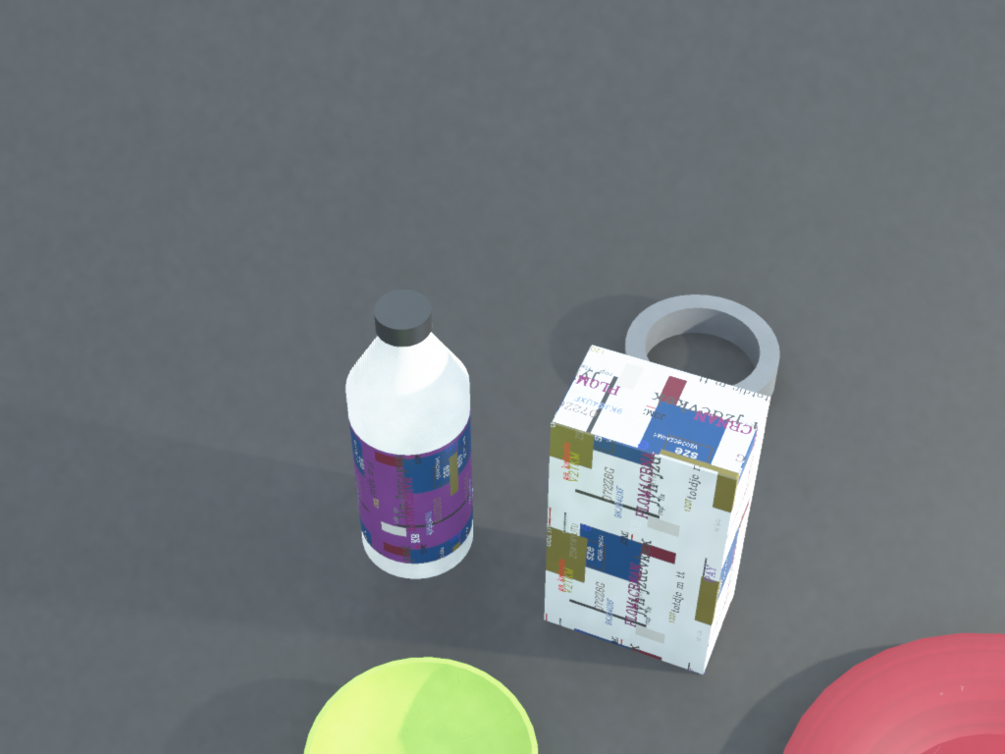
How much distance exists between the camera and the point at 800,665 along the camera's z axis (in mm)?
871

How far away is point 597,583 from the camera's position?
0.845 meters

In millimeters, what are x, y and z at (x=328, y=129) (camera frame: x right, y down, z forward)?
(-138, -197, 1210)

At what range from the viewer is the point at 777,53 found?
1280mm

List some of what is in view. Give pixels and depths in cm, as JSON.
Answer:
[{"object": "bottle", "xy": [411, 443], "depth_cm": 82.2}]

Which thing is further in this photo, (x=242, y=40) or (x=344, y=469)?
(x=242, y=40)

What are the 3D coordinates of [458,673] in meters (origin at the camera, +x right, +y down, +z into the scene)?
(-0.024, 0.162, 0.834)

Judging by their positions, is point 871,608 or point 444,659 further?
point 871,608

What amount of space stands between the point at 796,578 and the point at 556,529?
174 millimetres

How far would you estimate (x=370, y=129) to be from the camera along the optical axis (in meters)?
1.210

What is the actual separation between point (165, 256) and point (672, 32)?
48.1 cm

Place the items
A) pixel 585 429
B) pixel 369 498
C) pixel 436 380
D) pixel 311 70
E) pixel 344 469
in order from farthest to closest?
pixel 311 70
pixel 344 469
pixel 369 498
pixel 436 380
pixel 585 429

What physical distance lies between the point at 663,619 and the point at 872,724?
0.412 ft

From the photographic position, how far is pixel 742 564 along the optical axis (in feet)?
3.016

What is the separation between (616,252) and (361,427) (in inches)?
13.57

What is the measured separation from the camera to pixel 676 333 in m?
1.051

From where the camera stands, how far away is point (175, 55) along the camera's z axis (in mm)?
1279

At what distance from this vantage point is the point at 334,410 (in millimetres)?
1005
